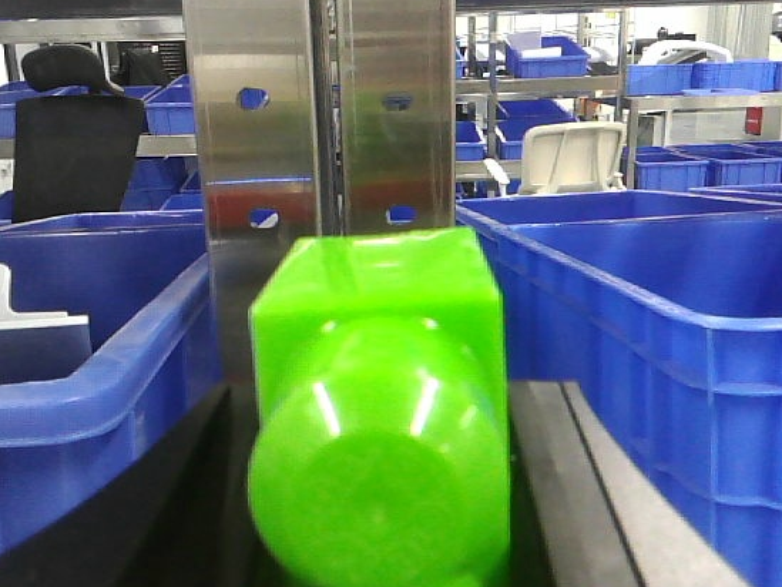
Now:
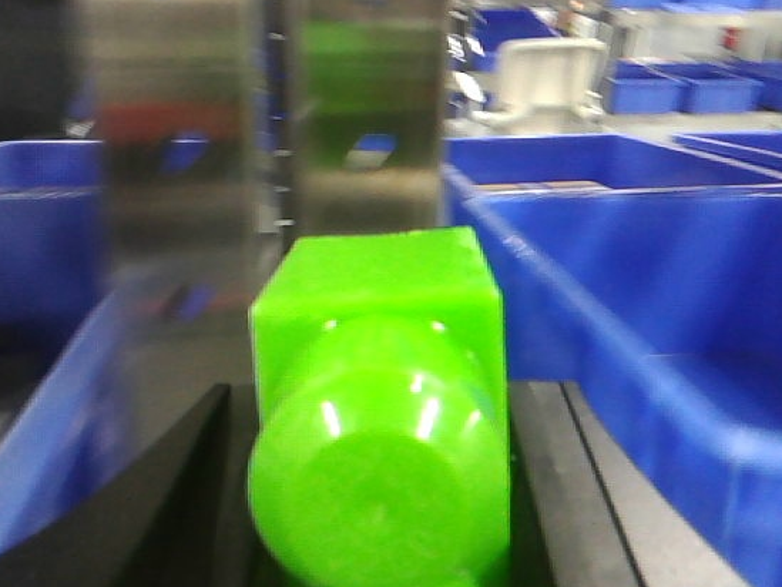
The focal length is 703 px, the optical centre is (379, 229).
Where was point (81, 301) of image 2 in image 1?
hidden
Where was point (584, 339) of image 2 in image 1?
[594, 298]
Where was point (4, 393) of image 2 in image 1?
hidden
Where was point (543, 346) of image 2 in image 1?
[562, 324]
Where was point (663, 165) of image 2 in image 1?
[681, 212]
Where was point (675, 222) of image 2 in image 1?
[689, 244]
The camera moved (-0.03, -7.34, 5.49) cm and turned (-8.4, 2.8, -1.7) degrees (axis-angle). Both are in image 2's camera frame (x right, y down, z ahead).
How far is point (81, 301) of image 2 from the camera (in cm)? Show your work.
Match in image 1: hidden, so can't triangulate
Depth by eye ≈ 62.0 cm
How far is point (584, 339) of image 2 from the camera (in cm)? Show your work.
Match in image 1: (594, 298)
Lens distortion: small
With the camera's turn undone = (594, 298) rotated by (8.4, -2.8, 1.7) degrees = (556, 200)
Parallax in y = 200 − 339 = -139 px
Pixels from centre = 200 − 229 = -29 px
Depth = (focal length × move down − pixels from centre × move ahead) ÷ parallax = (703 × (-7.34) − (-29) × 5.49) ÷ (-139) = (-5160.02 − (-159.21)) ÷ (-139) = -5000.81 ÷ (-139) = 36.0 cm
